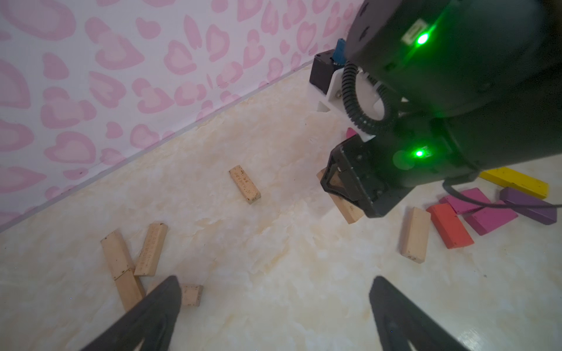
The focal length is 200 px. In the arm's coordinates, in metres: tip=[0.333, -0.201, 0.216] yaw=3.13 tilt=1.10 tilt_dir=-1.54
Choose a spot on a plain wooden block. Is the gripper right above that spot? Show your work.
Plain wooden block: pixel (147, 263)
Going straight down, the gripper lands at: (287, 310)
Error right in the picture ≈ -0.211 m
Error up in the picture ≈ 0.056 m
Picture right, in the arm's axes = (cos(yaw), sin(yaw)) = (cos(3.13), sin(3.13)) = (-1.000, 0.012)
Picture up, in the arm's axes = (-sin(yaw), cos(yaw)) = (-0.012, -1.000)
Move = error right × picture right + error up × picture up = -0.211 × (-1.000, 0.012) + 0.056 × (-0.012, -1.000) = (0.210, -0.059) m
New position = tip + move = (0.333, -0.201) + (0.210, -0.059) = (0.543, -0.260) m
Distance to move = √(0.210² + (-0.059)²) = 0.218 m
Lined up (within 0.02 m)? 0.218 ≥ 0.02, so no
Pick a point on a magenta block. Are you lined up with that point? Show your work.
Magenta block: pixel (486, 220)
Going straight down, the gripper lands at: (287, 310)
Error right in the picture ≈ 0.301 m
Error up in the picture ≈ 0.103 m
Picture right, in the arm's axes = (cos(yaw), sin(yaw)) = (cos(3.13), sin(3.13)) = (-1.000, 0.012)
Picture up, in the arm's axes = (-sin(yaw), cos(yaw)) = (-0.012, -1.000)
Move = error right × picture right + error up × picture up = 0.301 × (-1.000, 0.012) + 0.103 × (-0.012, -1.000) = (-0.302, -0.099) m
New position = tip + move = (0.333, -0.201) + (-0.302, -0.099) = (0.031, -0.300) m
Distance to move = √((-0.302)² + (-0.099)²) = 0.318 m
Lined up (within 0.02 m)? 0.318 ≥ 0.02, so no
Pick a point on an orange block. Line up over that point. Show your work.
Orange block: pixel (453, 233)
Going straight down, the gripper lands at: (287, 310)
Error right in the picture ≈ 0.247 m
Error up in the picture ≈ 0.088 m
Picture right, in the arm's axes = (cos(yaw), sin(yaw)) = (cos(3.13), sin(3.13)) = (-1.000, 0.012)
Picture up, in the arm's axes = (-sin(yaw), cos(yaw)) = (-0.012, -1.000)
Move = error right × picture right + error up × picture up = 0.247 × (-1.000, 0.012) + 0.088 × (-0.012, -1.000) = (-0.248, -0.085) m
New position = tip + move = (0.333, -0.201) + (-0.248, -0.085) = (0.085, -0.286) m
Distance to move = √((-0.248)² + (-0.085)²) = 0.262 m
Lined up to begin with (within 0.02 m)? 0.262 ≥ 0.02, so no
